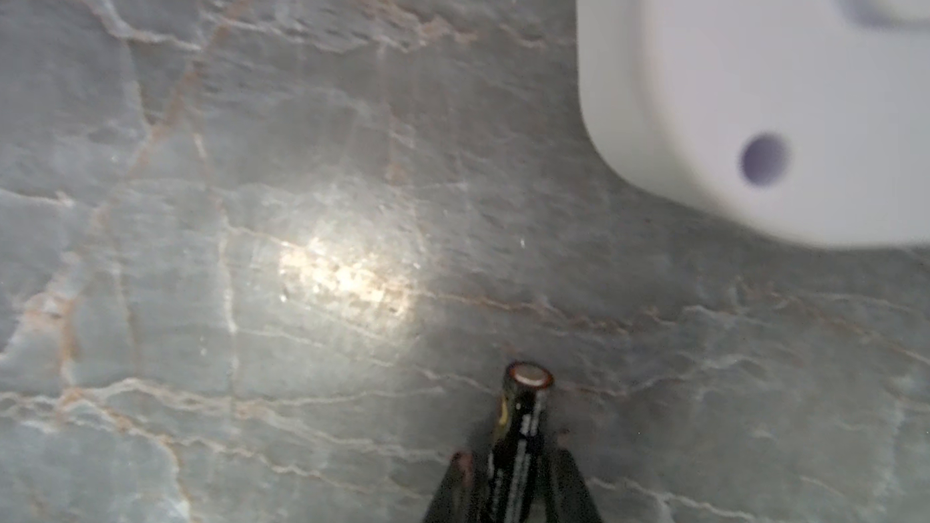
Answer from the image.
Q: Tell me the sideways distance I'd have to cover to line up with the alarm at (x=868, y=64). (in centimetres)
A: right by 2.9cm
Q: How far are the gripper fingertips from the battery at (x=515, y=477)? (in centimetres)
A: 0.6cm
